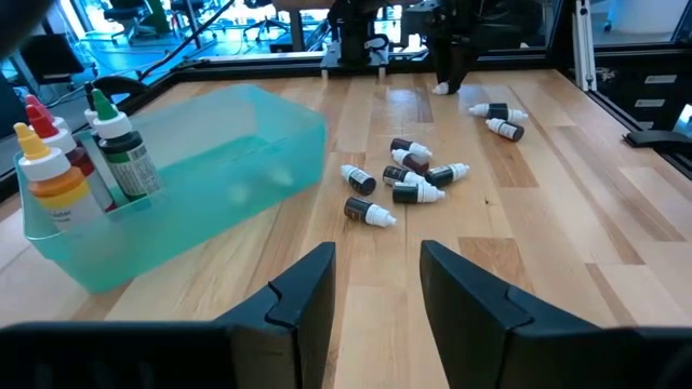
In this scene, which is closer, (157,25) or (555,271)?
(555,271)

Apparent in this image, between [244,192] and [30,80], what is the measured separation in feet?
12.900

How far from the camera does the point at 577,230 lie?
0.957 feet

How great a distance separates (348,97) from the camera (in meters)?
0.570

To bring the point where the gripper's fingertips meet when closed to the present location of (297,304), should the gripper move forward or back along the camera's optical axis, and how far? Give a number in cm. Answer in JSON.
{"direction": "back", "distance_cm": 4.3}

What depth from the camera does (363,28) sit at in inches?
24.47

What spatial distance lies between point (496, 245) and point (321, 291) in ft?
0.796

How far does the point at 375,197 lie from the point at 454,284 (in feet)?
0.890

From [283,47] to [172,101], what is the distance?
187.5 centimetres

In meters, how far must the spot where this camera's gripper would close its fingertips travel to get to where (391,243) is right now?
0.188

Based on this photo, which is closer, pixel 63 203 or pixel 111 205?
pixel 63 203

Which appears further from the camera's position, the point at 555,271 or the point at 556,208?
the point at 556,208

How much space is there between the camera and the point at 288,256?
292 millimetres

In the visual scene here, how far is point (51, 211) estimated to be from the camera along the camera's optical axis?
0.265 meters

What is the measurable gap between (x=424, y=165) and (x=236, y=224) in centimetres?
19.6

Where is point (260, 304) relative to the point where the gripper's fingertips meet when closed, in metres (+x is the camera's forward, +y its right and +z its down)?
(-0.043, -0.027, 0.001)

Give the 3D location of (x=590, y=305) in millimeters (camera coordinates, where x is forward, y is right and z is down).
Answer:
(234, 164, 73)

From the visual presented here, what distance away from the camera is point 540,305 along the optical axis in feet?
0.214

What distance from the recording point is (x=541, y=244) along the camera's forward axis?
0.282 m

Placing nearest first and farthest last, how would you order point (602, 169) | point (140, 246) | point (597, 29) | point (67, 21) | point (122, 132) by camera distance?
point (140, 246)
point (122, 132)
point (602, 169)
point (597, 29)
point (67, 21)

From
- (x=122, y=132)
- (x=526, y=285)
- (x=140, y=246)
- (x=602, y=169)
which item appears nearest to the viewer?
(x=526, y=285)

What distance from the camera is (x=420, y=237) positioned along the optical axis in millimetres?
299

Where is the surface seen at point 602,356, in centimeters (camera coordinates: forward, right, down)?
(3.9, 2.9, 1.8)

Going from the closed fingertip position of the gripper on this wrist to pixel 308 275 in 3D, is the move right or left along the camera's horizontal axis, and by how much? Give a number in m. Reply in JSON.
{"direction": "left", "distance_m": 0.019}

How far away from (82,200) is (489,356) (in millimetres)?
319

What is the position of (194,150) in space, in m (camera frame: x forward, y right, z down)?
(0.445, -0.197, -0.060)

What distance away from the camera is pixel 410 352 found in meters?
0.216
